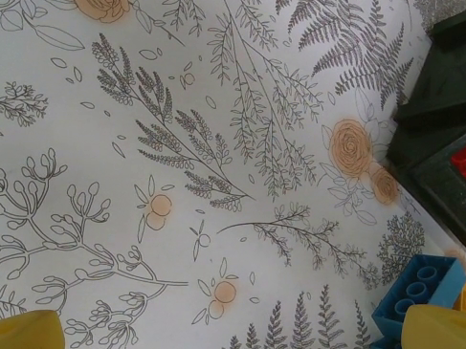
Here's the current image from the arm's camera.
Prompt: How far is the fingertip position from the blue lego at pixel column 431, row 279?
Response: 210 millimeters

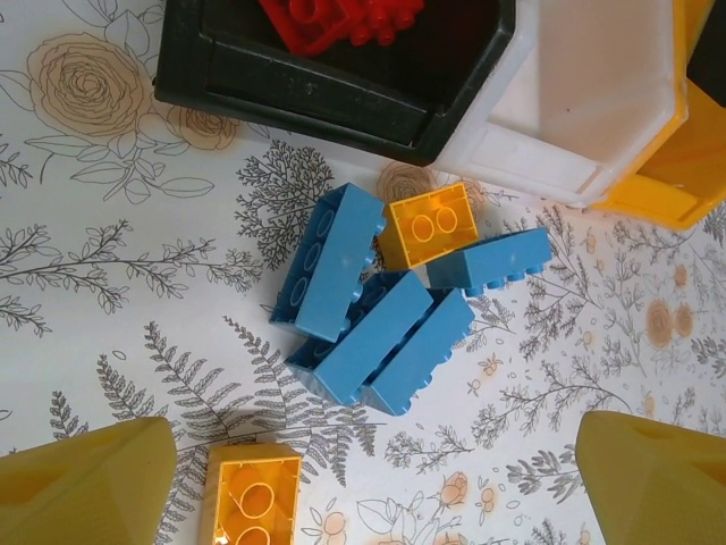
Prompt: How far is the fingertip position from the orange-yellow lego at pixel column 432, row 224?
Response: 139 millimeters

